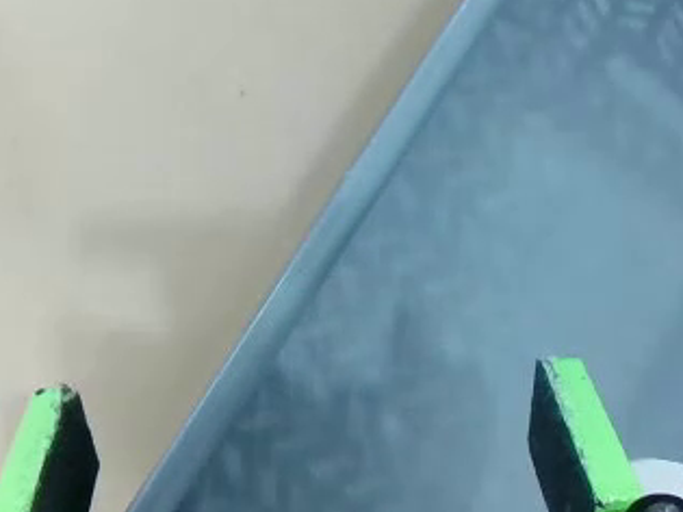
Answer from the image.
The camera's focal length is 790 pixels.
1. Give the 3D distance separating the spot at <534, 48> and the spot at <478, 254>. Round it. Reply in plain English.
I'd say 8 cm.
2. What's the depth of the spot at <345, 393> in this frame? Round it. Reply in plain English.
Estimated at 25 cm.
3. how far away is the spot at <616, 165> from the camera in this shot
Round it. Reply in plain English.
About 27 cm.
